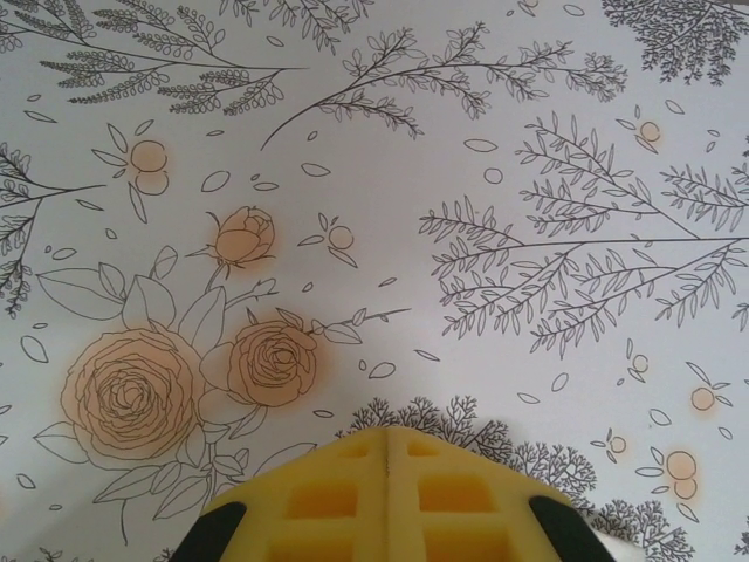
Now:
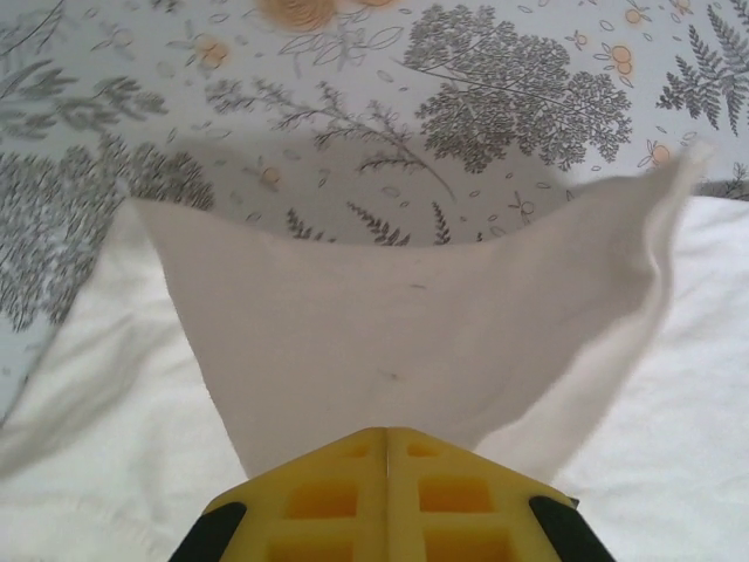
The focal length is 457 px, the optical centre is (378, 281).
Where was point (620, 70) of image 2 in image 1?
[679, 494]
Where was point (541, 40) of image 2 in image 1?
[552, 450]
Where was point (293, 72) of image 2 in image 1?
[119, 533]
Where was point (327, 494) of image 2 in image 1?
on the gripper
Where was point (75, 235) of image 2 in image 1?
out of view
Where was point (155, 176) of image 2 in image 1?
out of view
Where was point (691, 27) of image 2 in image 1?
out of view
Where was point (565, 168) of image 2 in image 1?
out of view
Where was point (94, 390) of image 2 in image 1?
out of view
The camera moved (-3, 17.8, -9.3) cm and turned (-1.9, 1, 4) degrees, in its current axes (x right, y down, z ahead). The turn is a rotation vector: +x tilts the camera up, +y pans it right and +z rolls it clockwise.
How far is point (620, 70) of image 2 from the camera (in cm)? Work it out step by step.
In image 1: (679, 494)
Lens distortion: small
With the camera's turn undone = (679, 494) rotated by (1.9, -1, -4) degrees = (677, 453)
Disparity in y = 453 - 70 = 383 px
Pixels from centre = 453 - 281 = 172 px
Depth = (focal length * move down - pixels from centre * move ahead) / disparity = (457 * 17.8 - 172 * (-9.3)) / 383 = (8134.6 - (-1599.6)) / 383 = 9734.2 / 383 = 25.4 cm
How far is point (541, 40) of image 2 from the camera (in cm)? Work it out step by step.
In image 1: (552, 450)
Lens distortion: small
With the camera's turn undone = (552, 450) rotated by (1.9, -1, -4) degrees = (552, 420)
Disparity in y = 420 - 40 = 380 px
Pixels from centre = 420 - 281 = 139 px
Depth = (focal length * move down - pixels from centre * move ahead) / disparity = (457 * 17.8 - 139 * (-9.3)) / 380 = (8134.6 - (-1292.7)) / 380 = 9427.3 / 380 = 24.8 cm
